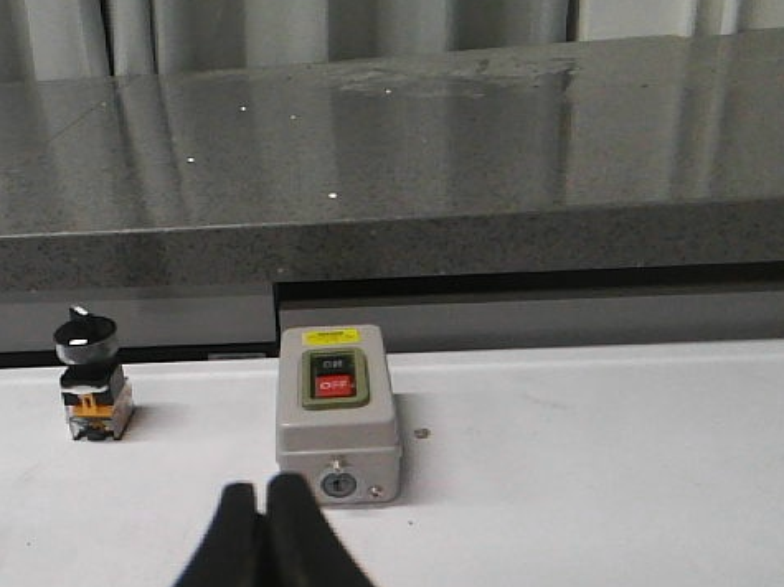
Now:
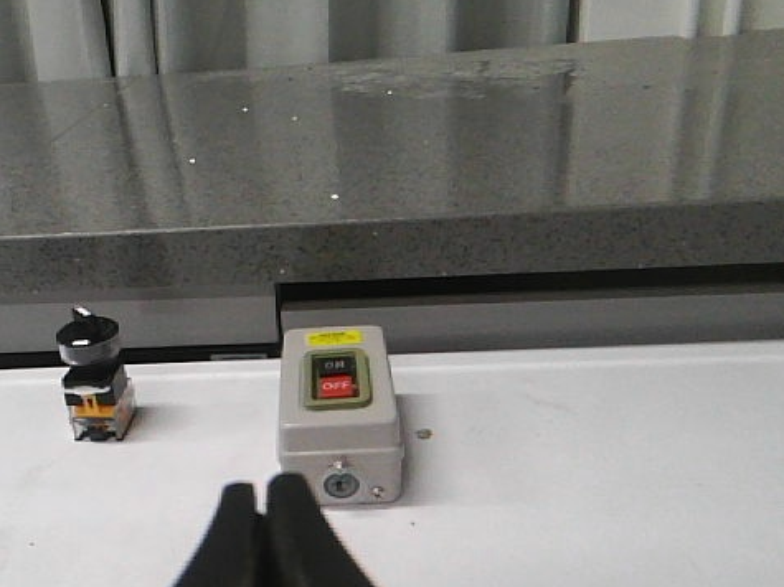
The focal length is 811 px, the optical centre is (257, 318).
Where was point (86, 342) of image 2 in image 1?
[84, 341]
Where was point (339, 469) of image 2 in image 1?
[336, 468]
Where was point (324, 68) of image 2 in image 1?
[323, 67]
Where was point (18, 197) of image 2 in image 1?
[16, 196]
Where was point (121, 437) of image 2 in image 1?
[118, 437]
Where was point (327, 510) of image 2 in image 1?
[326, 509]
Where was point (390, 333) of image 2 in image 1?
[388, 332]
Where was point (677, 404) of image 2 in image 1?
[675, 403]
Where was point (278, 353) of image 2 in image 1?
[276, 352]
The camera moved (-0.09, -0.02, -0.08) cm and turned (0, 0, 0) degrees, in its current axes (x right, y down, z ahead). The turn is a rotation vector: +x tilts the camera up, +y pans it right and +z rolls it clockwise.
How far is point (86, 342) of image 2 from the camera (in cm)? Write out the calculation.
In image 1: (84, 341)
Lens distortion: small
Without the rotation = (84, 341) rotated by (0, 0, 0) degrees = (84, 341)
Disparity in x = 84 − 86 = -2 px, too small to triangulate
Estimated depth ≈ 43.7 cm
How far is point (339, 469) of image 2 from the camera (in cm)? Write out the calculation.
In image 1: (336, 468)
Lens distortion: small
Without the rotation = (336, 468) rotated by (0, 0, 0) degrees = (336, 468)
Disparity in x = 336 − 339 = -3 px, too small to triangulate
Estimated depth ≈ 38.0 cm
